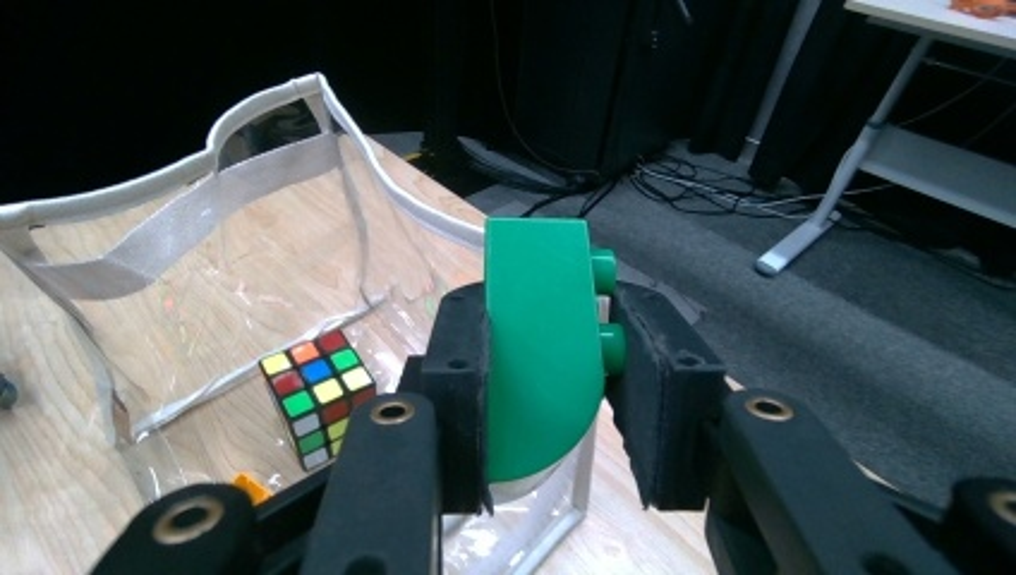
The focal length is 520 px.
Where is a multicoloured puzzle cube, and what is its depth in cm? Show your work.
Pixel: (319, 377)
Edge pixels: (283, 416), (371, 379)
Span in pixels = sqrt((371 - 283)^2 + (416 - 379)^2) = 95 px
True span: about 5.4 cm
Depth = focal length * true span / span in pixels = 520 * 5.4 / 95 = 29.6 cm
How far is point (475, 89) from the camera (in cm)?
161.6
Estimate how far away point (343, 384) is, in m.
0.320
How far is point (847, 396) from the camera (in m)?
1.257
